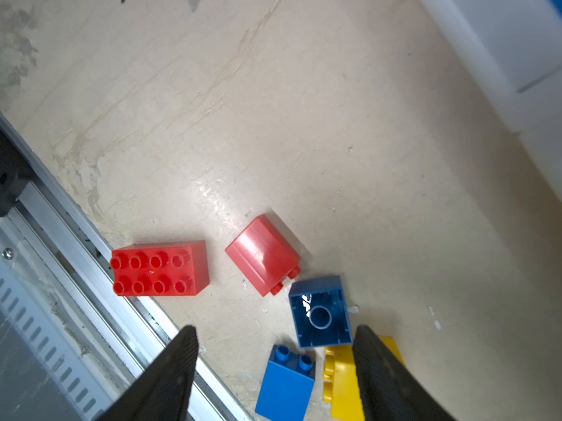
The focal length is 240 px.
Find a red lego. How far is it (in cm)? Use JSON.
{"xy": [154, 269], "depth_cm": 16.3}
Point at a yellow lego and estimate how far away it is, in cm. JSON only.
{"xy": [341, 388], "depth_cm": 12.9}
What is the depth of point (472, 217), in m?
0.139
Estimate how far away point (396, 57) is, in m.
0.141
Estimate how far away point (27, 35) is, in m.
0.194
